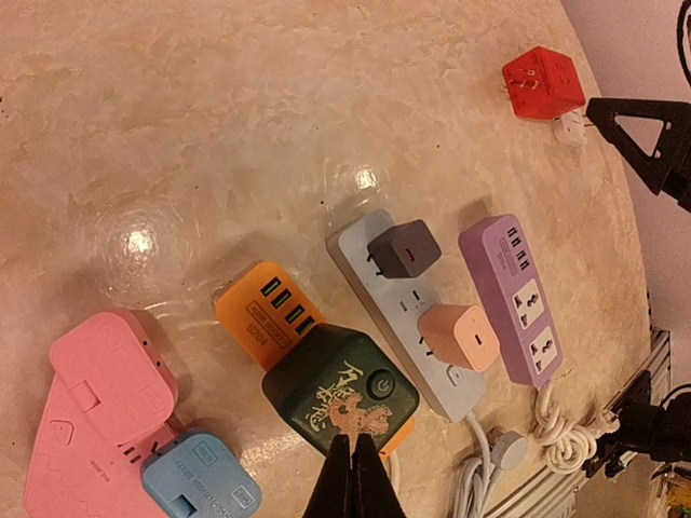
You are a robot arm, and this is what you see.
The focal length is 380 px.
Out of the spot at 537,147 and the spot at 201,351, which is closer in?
Should be the spot at 201,351.
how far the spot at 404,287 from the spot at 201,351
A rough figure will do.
About 14 centimeters apart.
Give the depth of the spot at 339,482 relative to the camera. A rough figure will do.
Its depth is about 7 centimeters.
